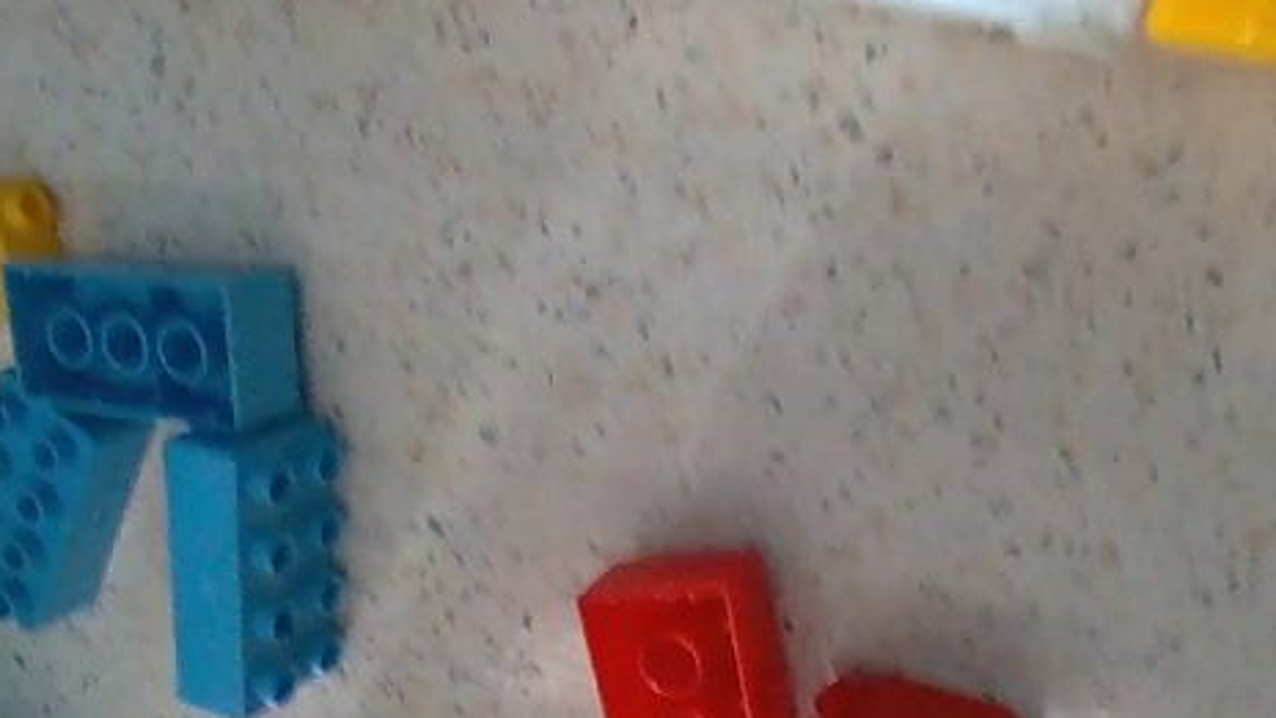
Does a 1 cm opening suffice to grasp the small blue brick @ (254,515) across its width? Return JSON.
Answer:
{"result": false}
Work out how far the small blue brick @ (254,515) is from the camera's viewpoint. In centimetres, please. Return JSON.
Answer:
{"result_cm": 22.3}
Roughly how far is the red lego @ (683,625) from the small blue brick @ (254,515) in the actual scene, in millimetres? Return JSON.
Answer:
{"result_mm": 94}
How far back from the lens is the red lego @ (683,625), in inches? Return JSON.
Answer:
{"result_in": 7.9}
